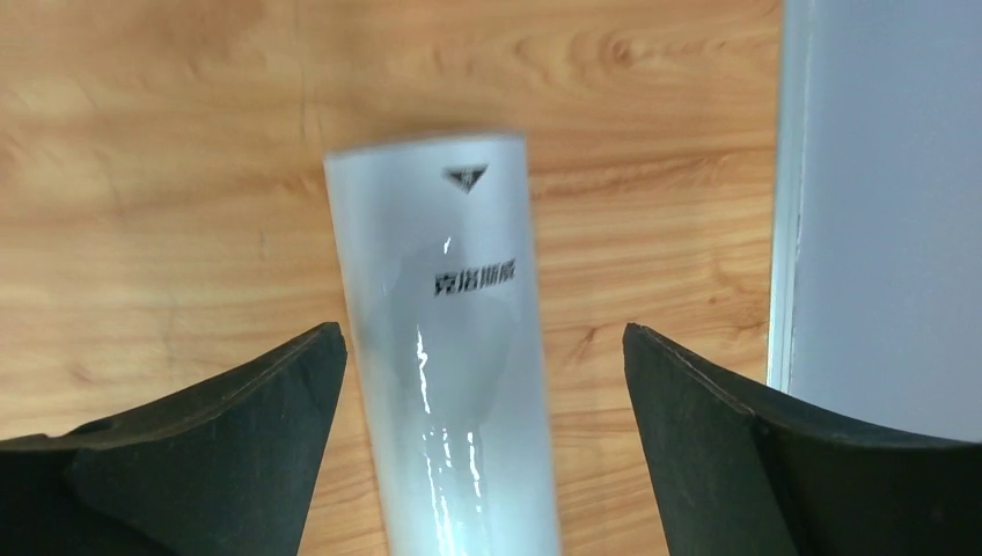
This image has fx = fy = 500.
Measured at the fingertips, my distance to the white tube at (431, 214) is 38 mm.
